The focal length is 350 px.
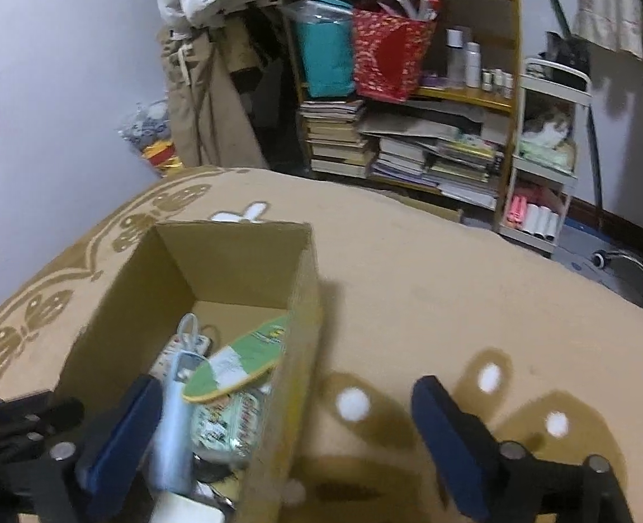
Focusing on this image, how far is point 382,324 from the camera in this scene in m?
0.311

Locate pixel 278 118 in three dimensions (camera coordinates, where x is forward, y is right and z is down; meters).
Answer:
(1.225, -0.154, -0.545)

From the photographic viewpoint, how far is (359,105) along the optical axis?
100.4 cm

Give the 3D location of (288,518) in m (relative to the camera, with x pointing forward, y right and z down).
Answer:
(0.197, -0.019, 0.184)

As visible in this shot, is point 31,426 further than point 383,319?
No

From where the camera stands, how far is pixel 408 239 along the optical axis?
399mm

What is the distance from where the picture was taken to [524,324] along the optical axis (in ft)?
0.967

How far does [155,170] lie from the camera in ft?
4.174

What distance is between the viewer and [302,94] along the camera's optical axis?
3.406 feet

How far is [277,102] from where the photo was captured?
1187 mm

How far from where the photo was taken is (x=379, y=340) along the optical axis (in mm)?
299

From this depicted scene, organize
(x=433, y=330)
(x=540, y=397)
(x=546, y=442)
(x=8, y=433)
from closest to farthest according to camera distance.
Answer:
(x=8, y=433) → (x=546, y=442) → (x=540, y=397) → (x=433, y=330)

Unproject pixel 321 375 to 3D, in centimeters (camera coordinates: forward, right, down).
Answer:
(28.0, 0.1, 9.6)

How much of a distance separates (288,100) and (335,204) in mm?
868

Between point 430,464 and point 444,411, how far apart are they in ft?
0.572

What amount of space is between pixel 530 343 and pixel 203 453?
29.5 centimetres

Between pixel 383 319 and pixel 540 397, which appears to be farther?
pixel 383 319

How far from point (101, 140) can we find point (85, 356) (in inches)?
47.00

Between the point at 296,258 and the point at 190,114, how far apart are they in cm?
102.6

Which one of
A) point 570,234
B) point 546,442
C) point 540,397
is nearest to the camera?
point 546,442

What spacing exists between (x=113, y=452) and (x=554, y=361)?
1.105ft

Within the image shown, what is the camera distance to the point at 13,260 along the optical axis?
0.882 m

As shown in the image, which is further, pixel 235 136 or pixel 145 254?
pixel 235 136
